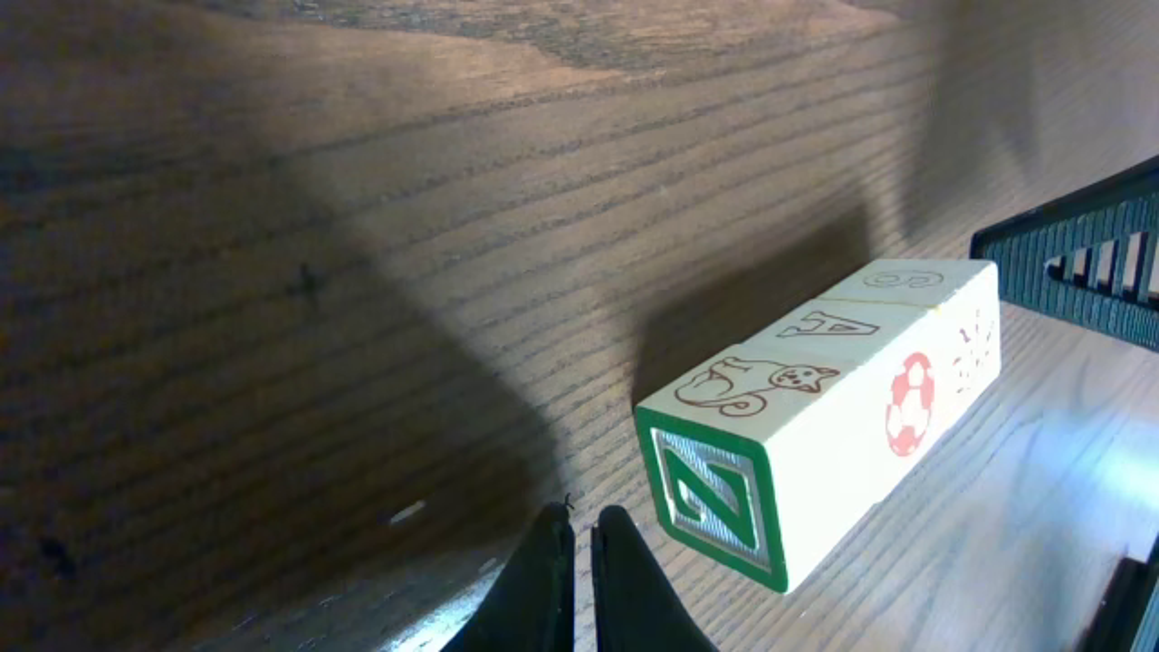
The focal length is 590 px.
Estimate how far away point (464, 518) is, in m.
0.092
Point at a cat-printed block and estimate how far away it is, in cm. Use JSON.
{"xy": [786, 433], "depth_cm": 9.0}
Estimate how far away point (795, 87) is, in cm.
13.3
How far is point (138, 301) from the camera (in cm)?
6.4
